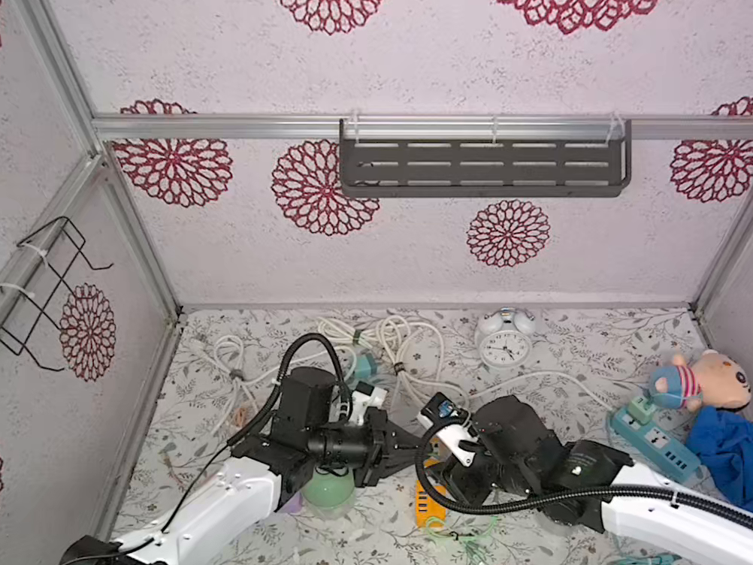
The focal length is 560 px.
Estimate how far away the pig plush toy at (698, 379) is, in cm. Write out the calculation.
Actual size: about 17.5 cm
Endpoints: (648, 379), (748, 379)
Size in pixels = 748 - 648 = 100 px
Depth = focal length * actual size / size in pixels = 560 * 17.5 / 100 = 98.0 cm
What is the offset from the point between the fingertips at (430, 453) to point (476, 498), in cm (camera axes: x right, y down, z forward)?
5.6, 4.5, -7.5
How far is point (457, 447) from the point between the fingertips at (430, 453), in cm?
10.8
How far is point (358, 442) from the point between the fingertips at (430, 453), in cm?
11.4
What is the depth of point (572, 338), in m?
1.187
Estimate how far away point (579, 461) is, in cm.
57.4
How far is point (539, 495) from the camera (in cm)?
58.8
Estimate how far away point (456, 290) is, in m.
1.261
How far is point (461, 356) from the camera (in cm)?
116.1
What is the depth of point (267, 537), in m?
0.910
